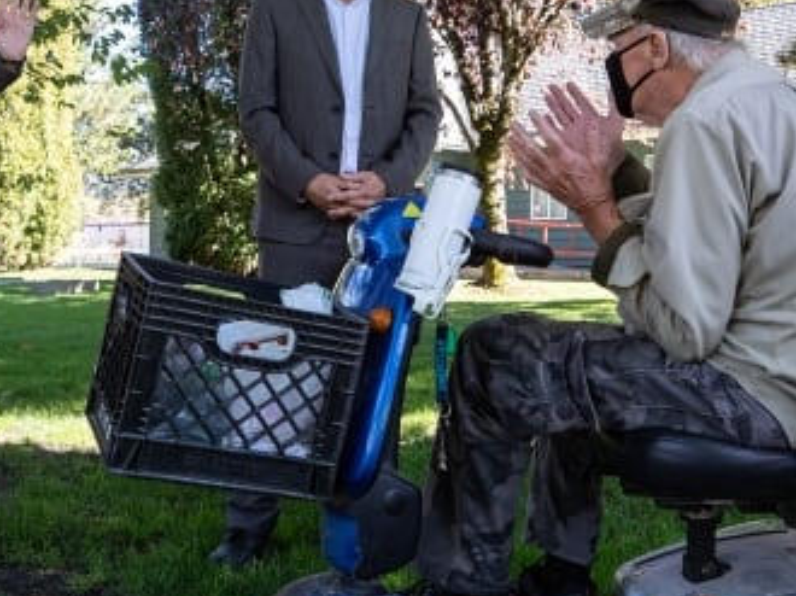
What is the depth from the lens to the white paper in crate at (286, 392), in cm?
207.4
